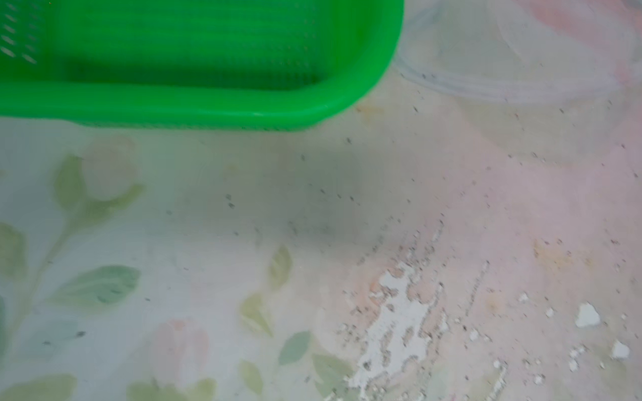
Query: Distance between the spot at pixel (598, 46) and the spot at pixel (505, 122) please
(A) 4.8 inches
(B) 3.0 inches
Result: A
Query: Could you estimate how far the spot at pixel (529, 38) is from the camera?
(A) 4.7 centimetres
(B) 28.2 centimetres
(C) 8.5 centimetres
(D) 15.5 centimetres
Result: B
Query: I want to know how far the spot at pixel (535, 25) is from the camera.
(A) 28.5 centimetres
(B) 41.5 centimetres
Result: A
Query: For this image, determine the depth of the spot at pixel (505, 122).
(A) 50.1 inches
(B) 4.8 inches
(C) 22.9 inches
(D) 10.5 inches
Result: D
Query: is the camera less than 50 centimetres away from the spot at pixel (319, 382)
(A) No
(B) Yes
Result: B
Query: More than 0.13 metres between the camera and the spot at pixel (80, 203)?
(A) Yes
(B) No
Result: A
